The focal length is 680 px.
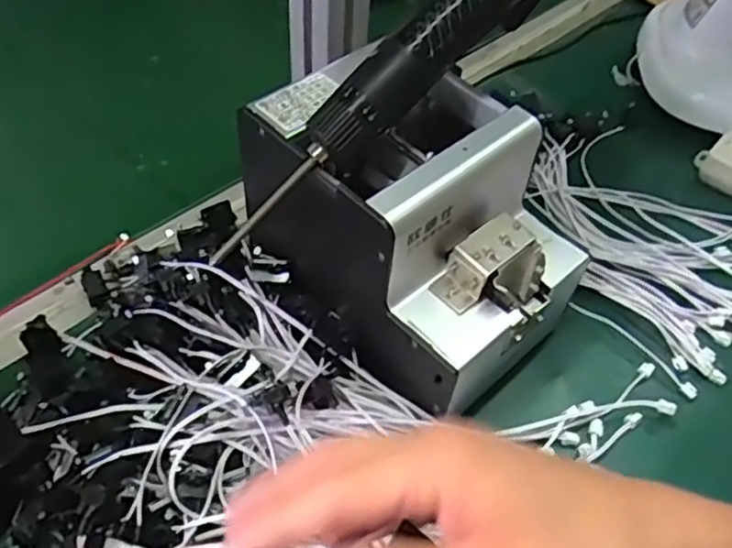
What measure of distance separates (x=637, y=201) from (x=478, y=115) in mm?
197

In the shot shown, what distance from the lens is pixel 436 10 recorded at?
13.59 inches

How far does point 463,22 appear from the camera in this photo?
0.347m

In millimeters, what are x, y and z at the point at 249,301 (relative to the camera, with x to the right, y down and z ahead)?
(-71, 17, 418)

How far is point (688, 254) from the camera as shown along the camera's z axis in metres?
0.508

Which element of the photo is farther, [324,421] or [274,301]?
[274,301]

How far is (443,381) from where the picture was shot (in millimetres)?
369

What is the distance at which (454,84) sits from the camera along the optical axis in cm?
41.7

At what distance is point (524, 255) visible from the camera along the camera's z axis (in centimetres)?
38.9

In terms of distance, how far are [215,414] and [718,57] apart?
0.528 meters

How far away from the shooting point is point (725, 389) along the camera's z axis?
0.448 metres

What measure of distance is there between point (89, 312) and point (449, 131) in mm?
267

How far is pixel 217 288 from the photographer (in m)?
0.419

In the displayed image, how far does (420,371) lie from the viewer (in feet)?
1.260

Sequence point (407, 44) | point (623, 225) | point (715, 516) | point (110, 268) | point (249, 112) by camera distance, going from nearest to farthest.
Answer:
point (715, 516) < point (407, 44) < point (249, 112) < point (110, 268) < point (623, 225)

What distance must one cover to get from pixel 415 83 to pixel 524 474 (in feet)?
0.698

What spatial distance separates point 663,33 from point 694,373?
34.0cm

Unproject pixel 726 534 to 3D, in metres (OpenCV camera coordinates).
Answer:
(0.121, 0.088, 0.229)

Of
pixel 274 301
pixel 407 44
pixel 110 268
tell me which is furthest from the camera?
pixel 110 268

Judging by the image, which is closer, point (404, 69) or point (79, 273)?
point (404, 69)

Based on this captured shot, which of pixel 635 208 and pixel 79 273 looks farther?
pixel 635 208

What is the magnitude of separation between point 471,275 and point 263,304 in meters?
0.130

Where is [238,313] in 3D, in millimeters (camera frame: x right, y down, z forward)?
(-78, 24, 417)
